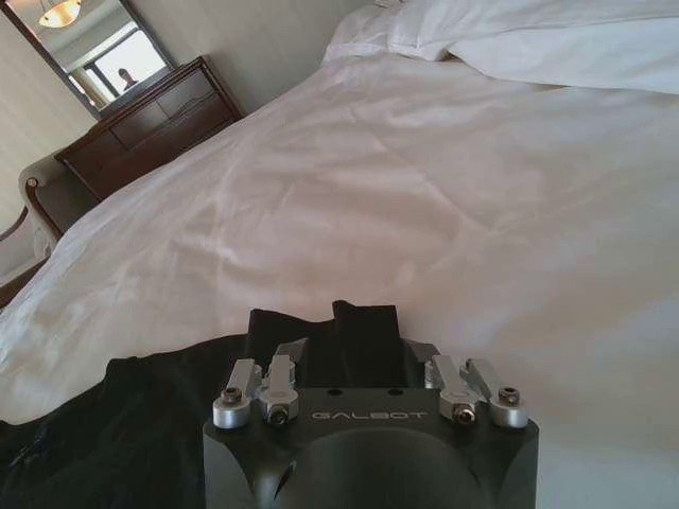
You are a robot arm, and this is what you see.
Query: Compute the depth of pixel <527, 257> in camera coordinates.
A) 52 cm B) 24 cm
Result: B
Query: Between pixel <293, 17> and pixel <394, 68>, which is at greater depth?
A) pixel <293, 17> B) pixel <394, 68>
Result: A
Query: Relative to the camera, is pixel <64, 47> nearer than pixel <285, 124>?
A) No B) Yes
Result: A
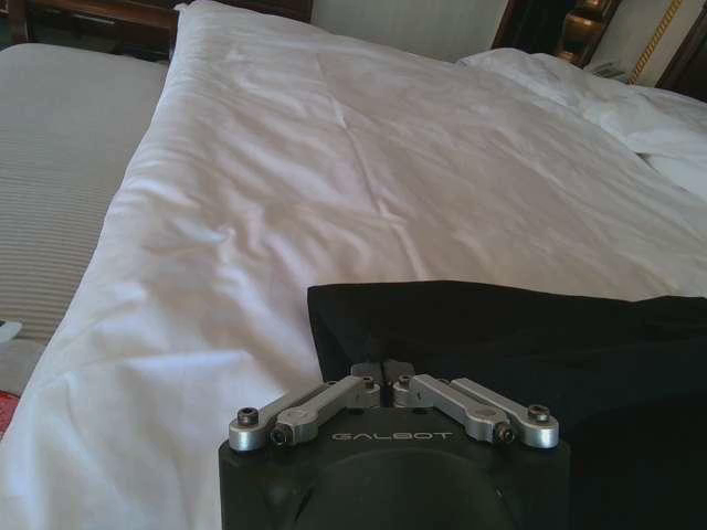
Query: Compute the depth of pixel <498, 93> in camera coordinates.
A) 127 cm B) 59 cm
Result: A
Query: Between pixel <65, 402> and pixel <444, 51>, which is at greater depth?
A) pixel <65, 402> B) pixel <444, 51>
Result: B
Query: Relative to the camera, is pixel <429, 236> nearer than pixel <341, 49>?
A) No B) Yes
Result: B
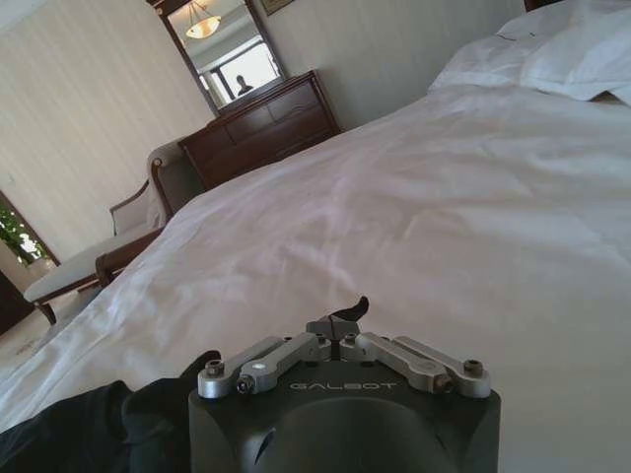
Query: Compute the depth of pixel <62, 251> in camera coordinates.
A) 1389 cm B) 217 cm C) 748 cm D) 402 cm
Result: D
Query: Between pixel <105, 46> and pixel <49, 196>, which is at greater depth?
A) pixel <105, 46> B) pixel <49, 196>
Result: B
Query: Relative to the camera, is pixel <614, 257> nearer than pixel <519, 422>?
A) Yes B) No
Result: B
